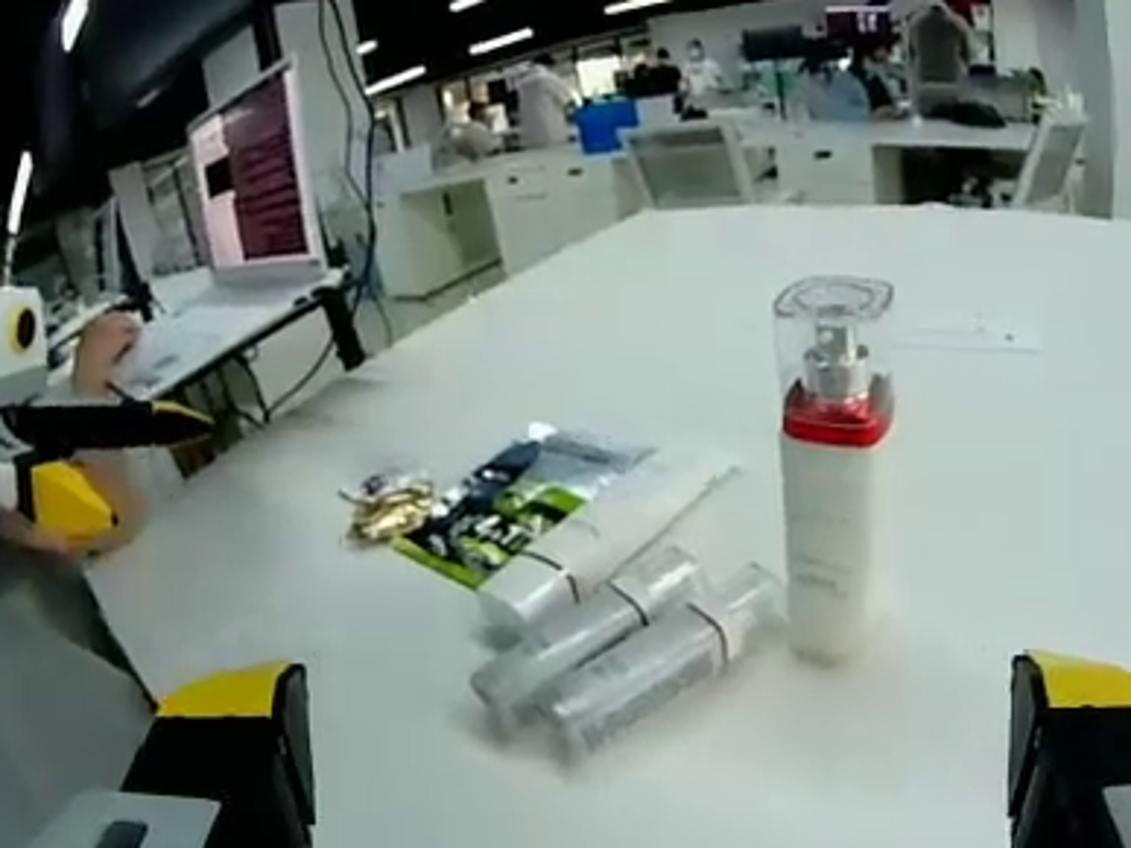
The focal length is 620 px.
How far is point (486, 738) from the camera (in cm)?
24.5
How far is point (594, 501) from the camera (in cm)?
36.5
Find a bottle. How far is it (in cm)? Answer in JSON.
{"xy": [828, 317], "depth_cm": 19.3}
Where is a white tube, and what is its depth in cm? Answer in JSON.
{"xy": [568, 559], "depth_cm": 31.0}
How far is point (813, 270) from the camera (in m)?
0.762
